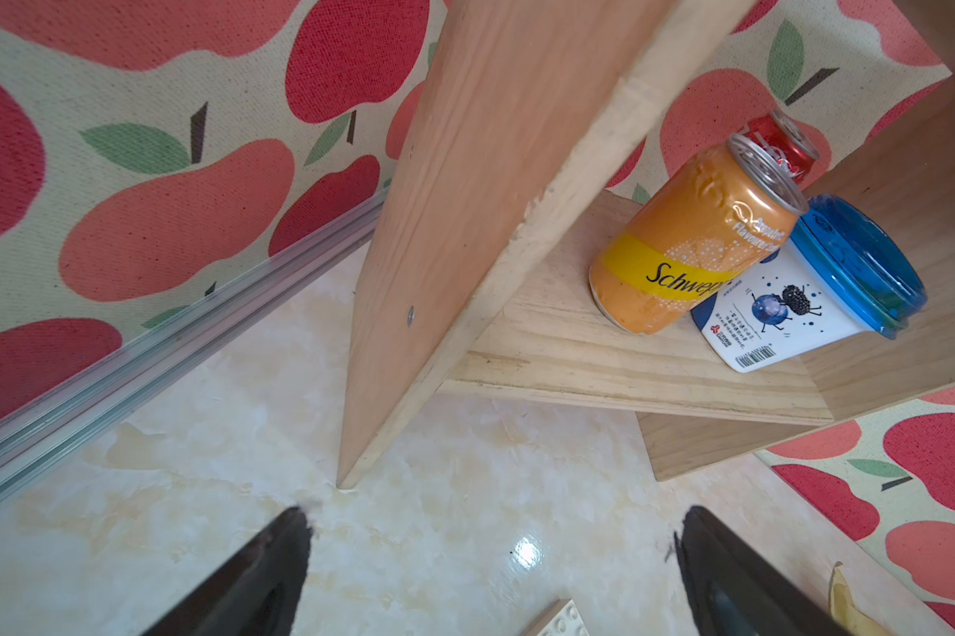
Prompt: Suppose a lens blur is added that grows stronger with distance from the camera. Which of the red can at 785,141 or the orange can at 691,246 would be more blurred?
Response: The red can

Prompt: If the red can at 785,141 were pushed to the left in the image, would it end up nearer the photo's centre?
Response: Yes

Prompt: A curtain drawn sideways across the camera's view hides the blue-lidded cup sooner than the white brick at 554,628. Was it drawn from the left or right?
Response: Right

Prompt: From the camera's view, a person staring at the blue-lidded cup hears 'look at the white brick at 554,628'. Which way do they turn, right or left?
Response: Left

Prompt: If someone blew on the orange can at 691,246 from the side facing the middle of the photo, which way would it drift in the image, left or right?
Response: Right

Prompt: Gripper shoves the orange can at 691,246 sideways, camera view: which way does it go, right or left?
Response: Right

